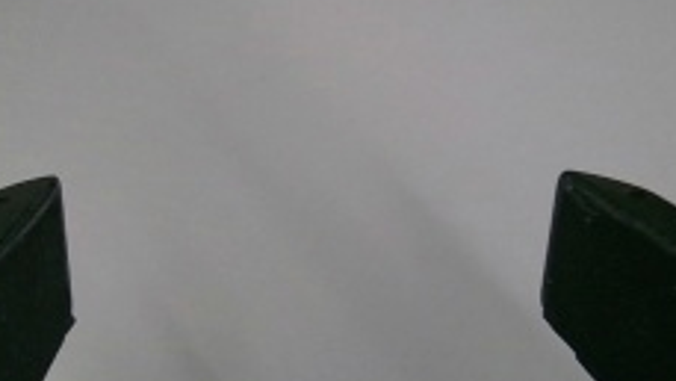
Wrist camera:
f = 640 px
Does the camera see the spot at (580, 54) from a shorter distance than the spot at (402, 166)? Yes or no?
no
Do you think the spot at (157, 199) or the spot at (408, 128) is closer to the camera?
spot at (157, 199)
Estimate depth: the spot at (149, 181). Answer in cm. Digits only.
20.3
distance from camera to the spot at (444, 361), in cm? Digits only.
19.5
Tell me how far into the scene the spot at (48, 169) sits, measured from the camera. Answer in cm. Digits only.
19.8
